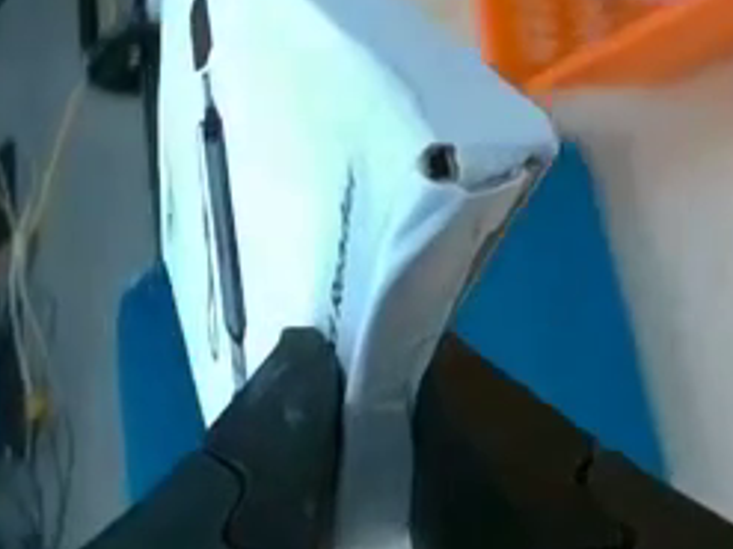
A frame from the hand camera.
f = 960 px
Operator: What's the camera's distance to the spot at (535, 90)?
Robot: 29.0 cm
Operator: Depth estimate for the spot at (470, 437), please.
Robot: 8.1 cm
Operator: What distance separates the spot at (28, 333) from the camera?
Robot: 310.1 cm
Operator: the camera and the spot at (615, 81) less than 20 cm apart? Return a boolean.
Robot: false
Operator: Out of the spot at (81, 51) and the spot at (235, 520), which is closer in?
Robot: the spot at (235, 520)
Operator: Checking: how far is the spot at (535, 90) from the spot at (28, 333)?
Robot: 305.7 cm
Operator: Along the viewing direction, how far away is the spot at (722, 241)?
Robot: 30.3 cm
